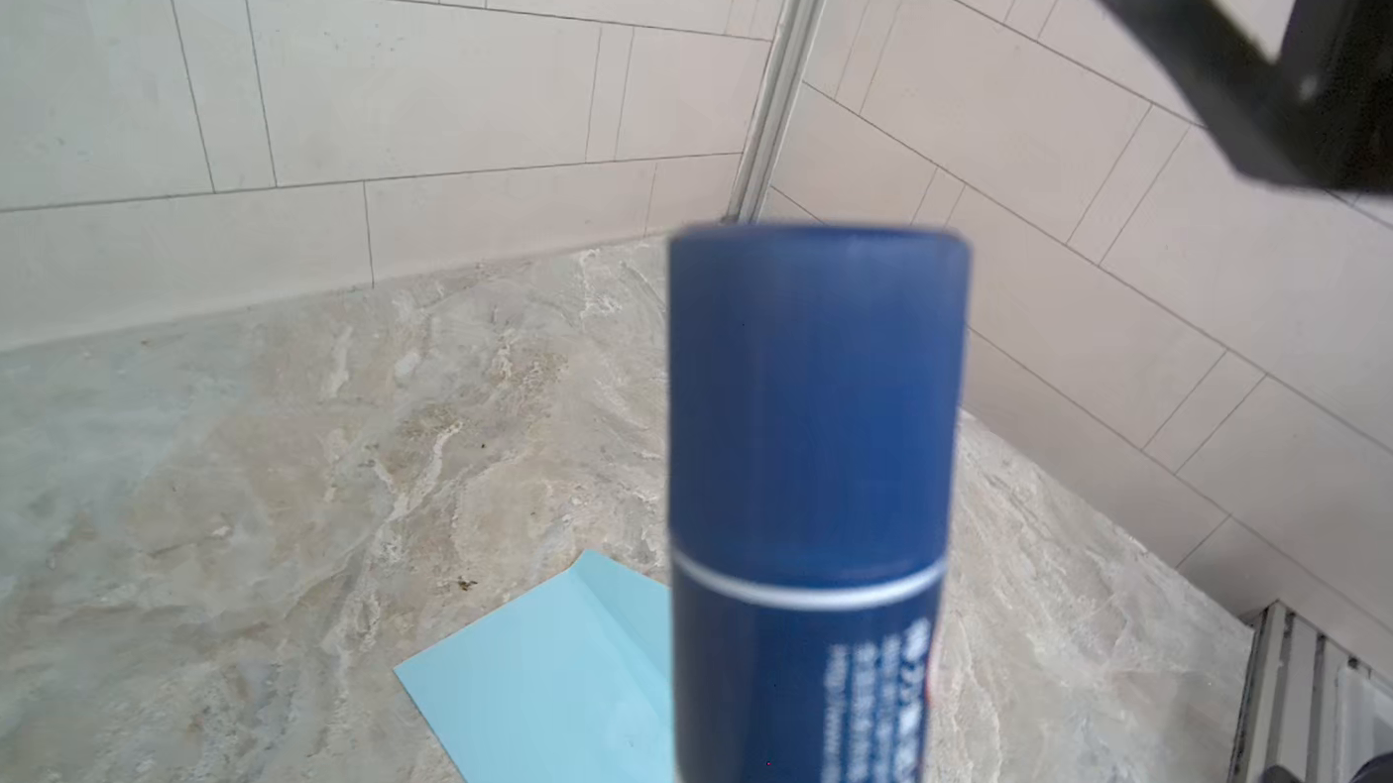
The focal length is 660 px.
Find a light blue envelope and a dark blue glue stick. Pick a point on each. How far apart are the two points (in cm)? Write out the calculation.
Light blue envelope: pixel (539, 695), depth ≈ 36.4 cm
Dark blue glue stick: pixel (817, 319), depth ≈ 4.7 cm
Difference in the image plane ≈ 18.8 cm
Depth difference = 36.4 - 4.7 = 31.7 cm
Straight-line distance = √(difference in the image plane² + depth difference²) = √(18.8² + 31.7²) = 36.9 cm
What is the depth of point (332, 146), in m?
0.49
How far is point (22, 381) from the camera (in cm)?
39.4
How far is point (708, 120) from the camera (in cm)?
76.0
